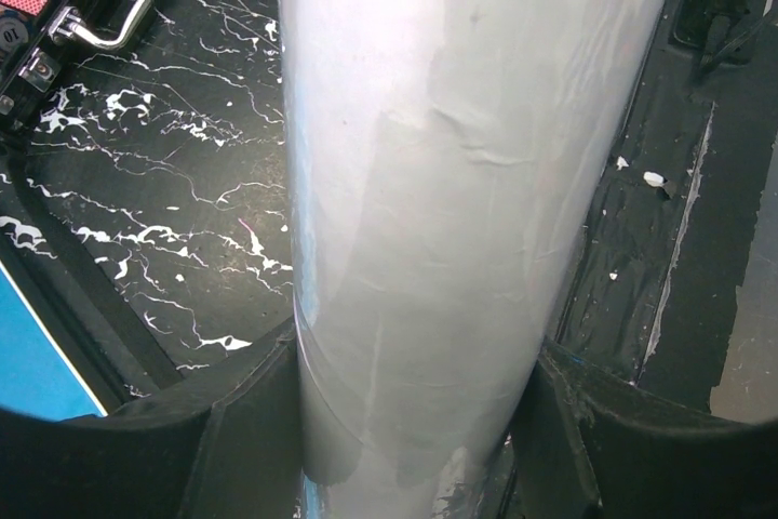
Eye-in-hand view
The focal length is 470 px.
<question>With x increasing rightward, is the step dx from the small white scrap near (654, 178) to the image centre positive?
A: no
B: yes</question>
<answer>A</answer>
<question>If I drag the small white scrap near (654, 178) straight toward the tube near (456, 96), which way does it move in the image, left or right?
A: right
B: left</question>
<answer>B</answer>
